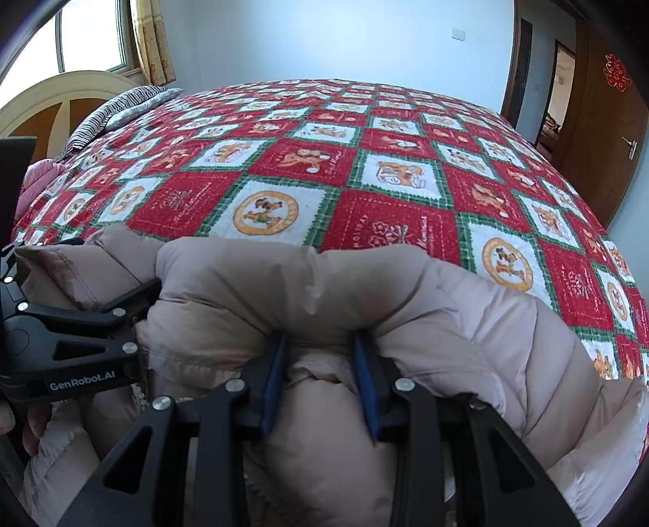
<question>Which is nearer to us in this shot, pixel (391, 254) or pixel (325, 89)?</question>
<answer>pixel (391, 254)</answer>
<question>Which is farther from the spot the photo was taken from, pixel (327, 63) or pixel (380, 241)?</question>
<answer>pixel (327, 63)</answer>
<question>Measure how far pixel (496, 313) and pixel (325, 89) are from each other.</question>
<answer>72.5 centimetres</answer>
